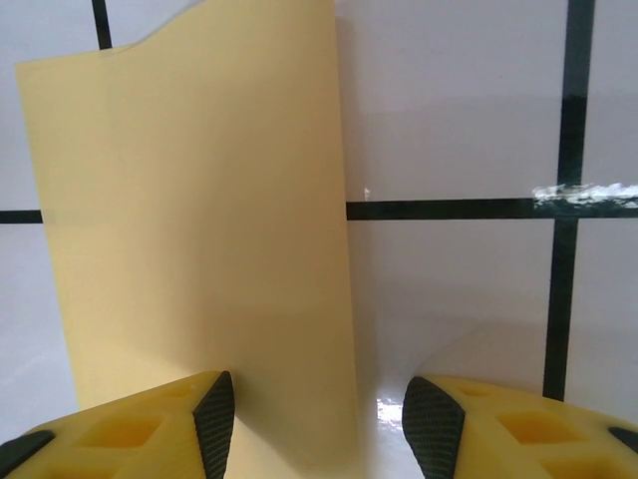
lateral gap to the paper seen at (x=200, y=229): 30 mm to the left.
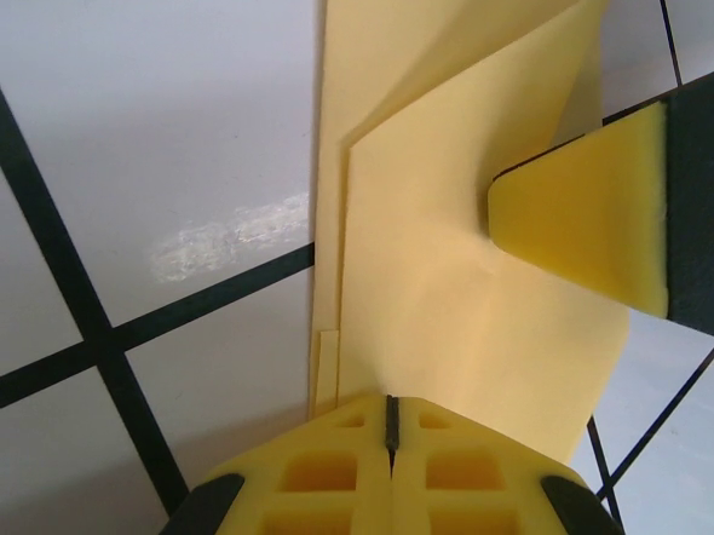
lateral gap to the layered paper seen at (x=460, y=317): 15 mm to the right.
